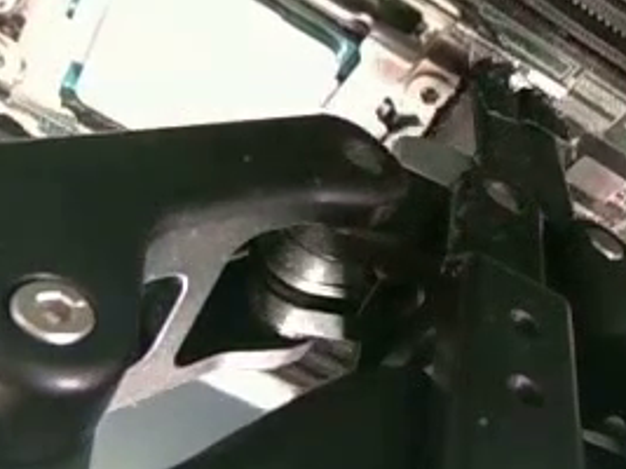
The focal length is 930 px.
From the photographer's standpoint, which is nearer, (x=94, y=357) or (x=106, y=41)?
(x=94, y=357)

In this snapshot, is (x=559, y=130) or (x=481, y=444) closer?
(x=481, y=444)

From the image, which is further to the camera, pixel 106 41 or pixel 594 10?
pixel 106 41

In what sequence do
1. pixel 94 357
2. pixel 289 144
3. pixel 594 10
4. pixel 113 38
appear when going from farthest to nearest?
pixel 113 38, pixel 594 10, pixel 289 144, pixel 94 357

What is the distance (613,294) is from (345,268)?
3.2cm

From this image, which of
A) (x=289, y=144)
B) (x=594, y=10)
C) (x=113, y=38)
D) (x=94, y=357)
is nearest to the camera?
(x=94, y=357)

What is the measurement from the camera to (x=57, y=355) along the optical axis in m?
0.070

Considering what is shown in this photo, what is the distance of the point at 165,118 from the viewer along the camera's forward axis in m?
0.178

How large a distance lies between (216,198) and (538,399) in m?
0.036

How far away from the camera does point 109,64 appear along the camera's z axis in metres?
0.173

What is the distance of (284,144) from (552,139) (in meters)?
0.053

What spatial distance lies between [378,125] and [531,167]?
43 millimetres

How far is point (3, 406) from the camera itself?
0.069 meters

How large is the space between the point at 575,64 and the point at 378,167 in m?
0.058

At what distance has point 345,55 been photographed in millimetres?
158

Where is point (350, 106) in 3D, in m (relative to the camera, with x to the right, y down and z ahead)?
(0.007, -0.023, 0.167)

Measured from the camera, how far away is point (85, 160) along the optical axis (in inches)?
3.51

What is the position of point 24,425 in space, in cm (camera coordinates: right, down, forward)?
(-2.0, 1.3, 7.0)

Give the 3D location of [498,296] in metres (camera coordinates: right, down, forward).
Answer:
(0.018, 0.006, 0.091)

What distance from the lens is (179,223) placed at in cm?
8.9

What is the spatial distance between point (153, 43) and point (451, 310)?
95 mm

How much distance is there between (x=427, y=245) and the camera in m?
0.114

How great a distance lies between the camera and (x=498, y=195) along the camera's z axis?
0.407ft
